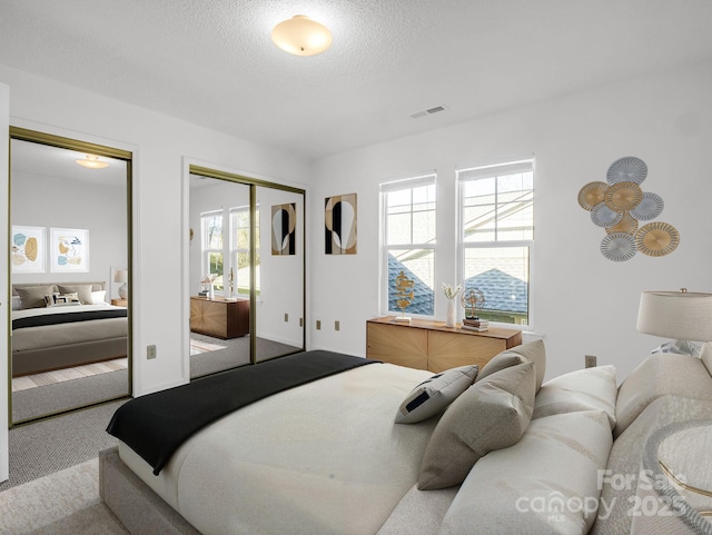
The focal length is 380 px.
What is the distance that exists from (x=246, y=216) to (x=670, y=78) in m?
4.08

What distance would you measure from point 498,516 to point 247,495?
0.82 m

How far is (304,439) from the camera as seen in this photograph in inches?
58.5

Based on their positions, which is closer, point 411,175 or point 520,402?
point 520,402

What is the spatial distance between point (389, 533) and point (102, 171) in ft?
11.9

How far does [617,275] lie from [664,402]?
2318mm

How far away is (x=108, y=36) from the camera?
2.37 metres

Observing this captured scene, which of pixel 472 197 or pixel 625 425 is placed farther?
pixel 472 197

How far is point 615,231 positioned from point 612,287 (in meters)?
0.45

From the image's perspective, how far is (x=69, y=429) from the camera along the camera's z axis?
2.77 m

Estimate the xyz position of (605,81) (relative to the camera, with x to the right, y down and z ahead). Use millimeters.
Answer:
(1976, -1470, 2980)

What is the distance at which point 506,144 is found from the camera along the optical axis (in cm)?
355

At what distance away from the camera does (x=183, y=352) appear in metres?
3.75

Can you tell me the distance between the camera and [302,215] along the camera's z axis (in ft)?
16.6

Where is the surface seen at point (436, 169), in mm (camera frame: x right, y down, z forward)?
(855, -1038, 3994)

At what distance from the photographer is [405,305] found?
4.10 meters

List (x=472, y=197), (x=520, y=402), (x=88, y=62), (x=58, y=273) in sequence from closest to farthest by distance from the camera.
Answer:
(x=520, y=402) → (x=88, y=62) → (x=58, y=273) → (x=472, y=197)

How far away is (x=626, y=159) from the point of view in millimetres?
2982

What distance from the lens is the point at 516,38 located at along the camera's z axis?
2.37 metres

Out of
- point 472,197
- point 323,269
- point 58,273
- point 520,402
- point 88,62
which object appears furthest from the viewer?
point 323,269

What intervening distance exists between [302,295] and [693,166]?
13.5 ft

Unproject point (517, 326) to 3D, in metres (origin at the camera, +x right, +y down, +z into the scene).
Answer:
(1.53, 0.56, 3.56)

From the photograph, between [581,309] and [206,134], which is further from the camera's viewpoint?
[206,134]
